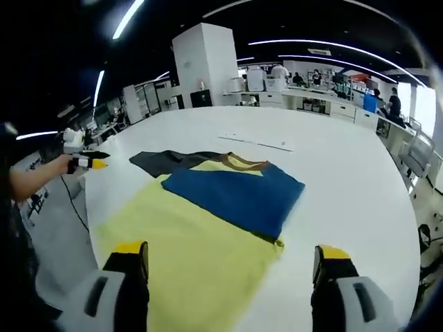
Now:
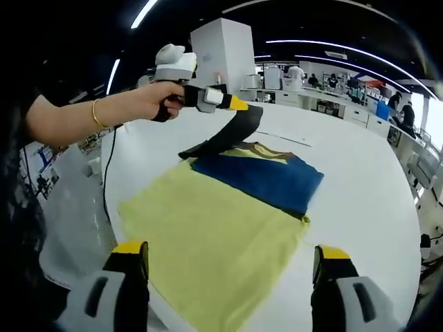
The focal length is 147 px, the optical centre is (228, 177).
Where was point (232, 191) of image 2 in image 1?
[200, 212]
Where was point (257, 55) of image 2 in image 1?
[240, 58]
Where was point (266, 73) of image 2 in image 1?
[249, 75]
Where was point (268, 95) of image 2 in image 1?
[253, 98]
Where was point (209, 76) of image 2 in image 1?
[192, 82]
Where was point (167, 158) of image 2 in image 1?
[141, 175]
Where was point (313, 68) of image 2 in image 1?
[297, 67]
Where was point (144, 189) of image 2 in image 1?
[119, 210]
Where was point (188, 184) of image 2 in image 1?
[158, 205]
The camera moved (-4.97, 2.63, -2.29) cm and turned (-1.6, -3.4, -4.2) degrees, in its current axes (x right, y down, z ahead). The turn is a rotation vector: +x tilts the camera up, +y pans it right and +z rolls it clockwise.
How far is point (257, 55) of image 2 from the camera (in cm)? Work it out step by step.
Same point in image 1: (240, 58)
Lens distortion: too large to triangulate
Depth: about 461.2 cm
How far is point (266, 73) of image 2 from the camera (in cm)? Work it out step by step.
Same point in image 1: (249, 75)
Lens distortion: too large to triangulate
Depth: about 193.6 cm
